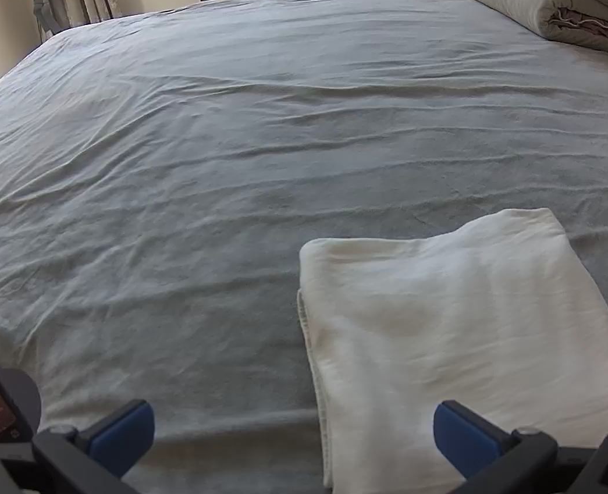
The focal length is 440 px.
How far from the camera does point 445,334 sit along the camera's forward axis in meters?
0.20

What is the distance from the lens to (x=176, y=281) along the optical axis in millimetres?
276

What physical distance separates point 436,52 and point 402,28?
17.5cm

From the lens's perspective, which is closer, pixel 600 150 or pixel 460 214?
pixel 460 214

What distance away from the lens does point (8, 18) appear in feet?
5.58

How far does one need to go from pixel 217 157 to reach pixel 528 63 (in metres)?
0.53

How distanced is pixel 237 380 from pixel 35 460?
0.482 ft

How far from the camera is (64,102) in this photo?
2.154ft

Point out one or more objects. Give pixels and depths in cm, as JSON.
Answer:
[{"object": "folded cream-white cotton garment", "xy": [466, 339], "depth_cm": 19.8}, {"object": "grey wrinkled bedsheet", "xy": [238, 153], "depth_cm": 40.7}]

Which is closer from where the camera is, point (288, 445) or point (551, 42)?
point (288, 445)

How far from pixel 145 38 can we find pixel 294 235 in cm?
93.9

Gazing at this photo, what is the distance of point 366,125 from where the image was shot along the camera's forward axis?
16.90 inches

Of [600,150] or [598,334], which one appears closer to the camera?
[598,334]

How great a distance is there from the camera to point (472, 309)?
8.31 inches

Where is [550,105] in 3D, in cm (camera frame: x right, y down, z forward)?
(30.6, -18.7, 46.4)

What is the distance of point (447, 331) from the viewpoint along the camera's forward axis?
7.97 inches

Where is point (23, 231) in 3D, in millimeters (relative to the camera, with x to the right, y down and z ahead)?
(-267, -22, 356)

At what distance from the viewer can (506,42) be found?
0.69 metres
